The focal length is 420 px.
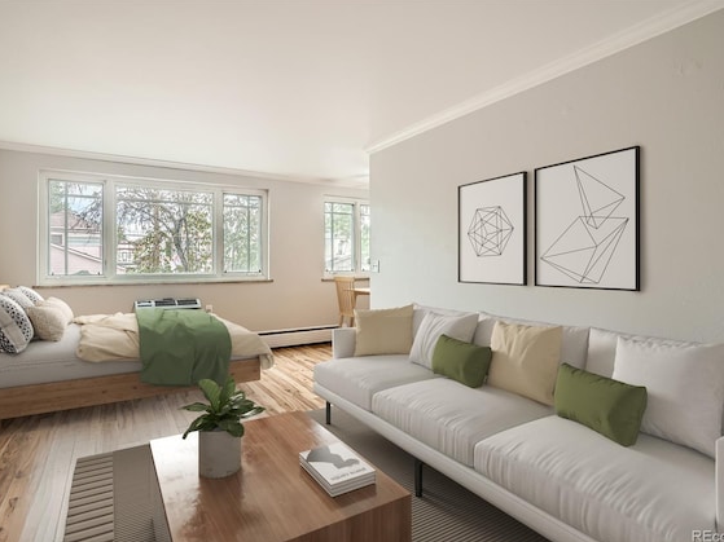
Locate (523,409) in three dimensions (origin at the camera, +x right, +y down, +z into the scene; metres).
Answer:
(0.82, 0.70, 2.12)

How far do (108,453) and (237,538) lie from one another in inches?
73.0

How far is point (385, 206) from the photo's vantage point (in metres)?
4.40

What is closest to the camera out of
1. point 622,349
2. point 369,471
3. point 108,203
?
point 369,471

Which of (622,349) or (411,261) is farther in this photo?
(411,261)

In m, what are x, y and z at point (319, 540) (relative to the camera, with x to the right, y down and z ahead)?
(-0.13, 0.84, 1.31)

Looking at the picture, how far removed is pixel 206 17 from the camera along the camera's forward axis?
2.18 metres

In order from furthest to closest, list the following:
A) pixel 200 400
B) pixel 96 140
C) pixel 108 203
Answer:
pixel 108 203 → pixel 96 140 → pixel 200 400

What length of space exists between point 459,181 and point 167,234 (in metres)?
3.78

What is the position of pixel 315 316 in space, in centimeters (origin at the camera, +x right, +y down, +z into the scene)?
(-70, 68, 629)

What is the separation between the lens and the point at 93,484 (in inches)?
89.0

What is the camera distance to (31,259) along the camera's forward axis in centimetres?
454

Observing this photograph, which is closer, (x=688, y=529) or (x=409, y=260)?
(x=688, y=529)

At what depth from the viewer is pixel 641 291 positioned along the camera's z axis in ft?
7.72

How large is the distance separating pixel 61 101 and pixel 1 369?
2.02 metres

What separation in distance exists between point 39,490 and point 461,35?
131 inches

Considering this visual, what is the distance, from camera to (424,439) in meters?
2.13

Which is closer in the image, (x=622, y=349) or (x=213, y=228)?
(x=622, y=349)

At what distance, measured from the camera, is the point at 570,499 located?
4.80 feet

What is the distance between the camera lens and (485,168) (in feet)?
10.8

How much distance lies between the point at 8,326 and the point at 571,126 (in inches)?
158

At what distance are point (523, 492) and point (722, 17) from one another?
7.80ft

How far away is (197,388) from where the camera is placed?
11.8 feet
